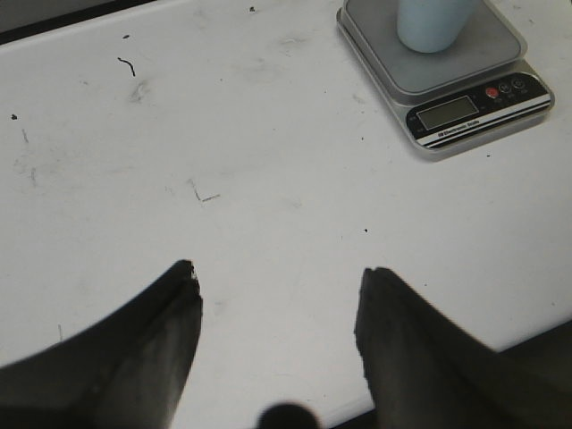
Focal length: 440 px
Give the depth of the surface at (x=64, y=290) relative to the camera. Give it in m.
0.365 metres
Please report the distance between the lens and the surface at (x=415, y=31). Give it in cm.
40.2 centimetres
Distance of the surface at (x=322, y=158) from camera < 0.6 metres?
yep
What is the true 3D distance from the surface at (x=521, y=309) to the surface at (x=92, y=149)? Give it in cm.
40.5 centimetres
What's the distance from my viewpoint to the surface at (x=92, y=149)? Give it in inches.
16.9 inches
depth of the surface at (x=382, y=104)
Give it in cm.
44.3 centimetres
